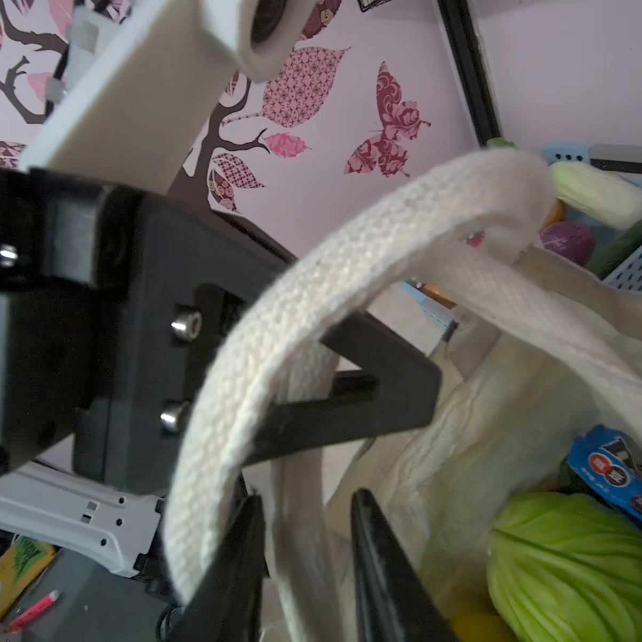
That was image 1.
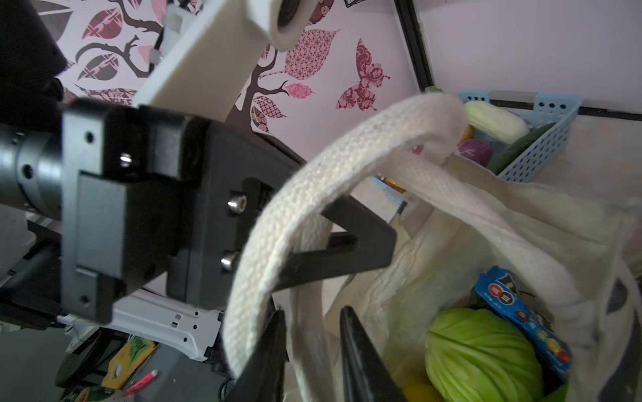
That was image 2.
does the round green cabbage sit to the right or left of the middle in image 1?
Right
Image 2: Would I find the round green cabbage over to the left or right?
Right
